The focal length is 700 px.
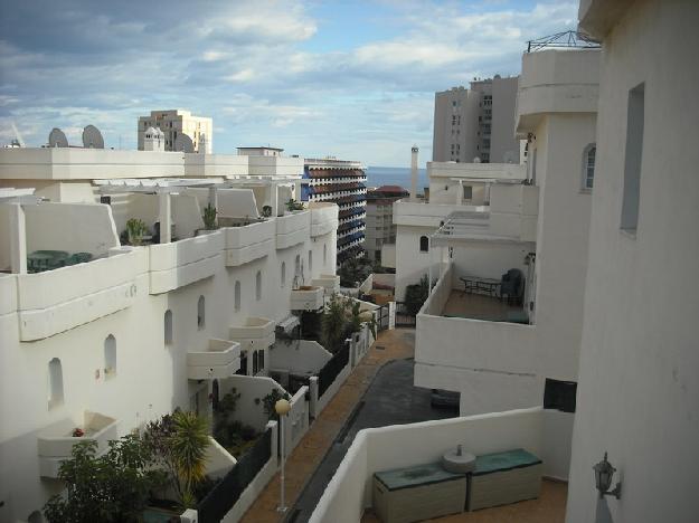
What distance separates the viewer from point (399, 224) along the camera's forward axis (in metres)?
42.2

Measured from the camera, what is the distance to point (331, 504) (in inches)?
392

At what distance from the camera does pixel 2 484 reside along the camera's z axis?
1376cm

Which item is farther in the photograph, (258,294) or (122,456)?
(258,294)

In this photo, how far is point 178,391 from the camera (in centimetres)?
2111

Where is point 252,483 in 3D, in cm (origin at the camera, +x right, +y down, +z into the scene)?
(-261, 595, 1869)

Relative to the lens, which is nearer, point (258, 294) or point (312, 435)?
point (312, 435)

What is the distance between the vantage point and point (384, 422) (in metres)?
24.0

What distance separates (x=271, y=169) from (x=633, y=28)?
39009 mm

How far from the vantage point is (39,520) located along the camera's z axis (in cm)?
1487

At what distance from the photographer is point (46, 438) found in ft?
48.1

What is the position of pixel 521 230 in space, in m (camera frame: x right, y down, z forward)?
(4.36, -0.78, 17.64)

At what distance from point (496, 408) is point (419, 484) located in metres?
5.85

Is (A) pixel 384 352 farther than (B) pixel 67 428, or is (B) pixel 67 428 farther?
(A) pixel 384 352

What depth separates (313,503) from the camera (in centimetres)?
1880

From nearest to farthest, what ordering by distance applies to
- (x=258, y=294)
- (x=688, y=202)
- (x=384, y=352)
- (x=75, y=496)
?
(x=688, y=202) → (x=75, y=496) → (x=258, y=294) → (x=384, y=352)

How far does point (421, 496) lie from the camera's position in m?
11.9

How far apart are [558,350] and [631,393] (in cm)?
1080

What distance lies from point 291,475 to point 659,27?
690 inches

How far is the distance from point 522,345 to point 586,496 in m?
8.96

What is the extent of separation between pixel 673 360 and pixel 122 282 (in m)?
15.0

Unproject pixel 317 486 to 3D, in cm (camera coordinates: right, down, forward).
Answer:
(-92, 639, 1977)

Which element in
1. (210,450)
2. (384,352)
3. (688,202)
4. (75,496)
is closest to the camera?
(688,202)
